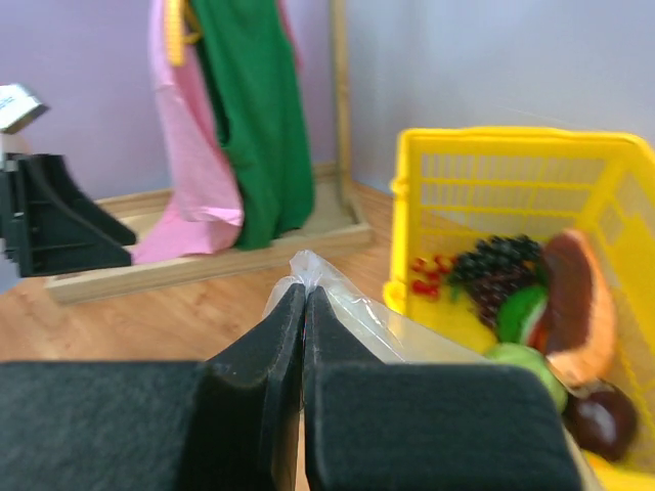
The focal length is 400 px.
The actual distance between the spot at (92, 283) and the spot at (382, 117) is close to 23.9 inches.
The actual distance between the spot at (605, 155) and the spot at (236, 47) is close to 20.2 inches.
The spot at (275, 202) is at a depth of 28.0 inches.
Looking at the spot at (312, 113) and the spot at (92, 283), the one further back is the spot at (312, 113).
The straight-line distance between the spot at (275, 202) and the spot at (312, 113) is 10.6 inches.
